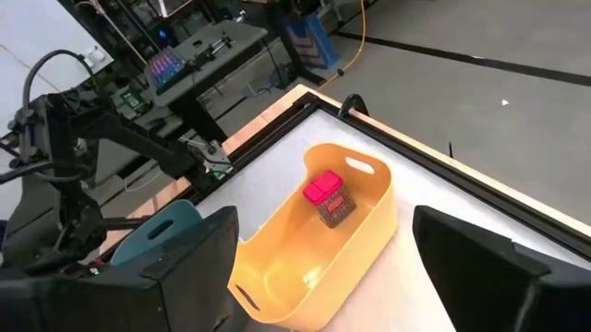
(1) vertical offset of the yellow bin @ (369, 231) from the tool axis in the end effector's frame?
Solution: 17.0 cm down
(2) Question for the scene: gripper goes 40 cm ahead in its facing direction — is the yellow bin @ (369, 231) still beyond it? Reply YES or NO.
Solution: NO
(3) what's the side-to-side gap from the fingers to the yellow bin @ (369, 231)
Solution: 8.5 cm to the right
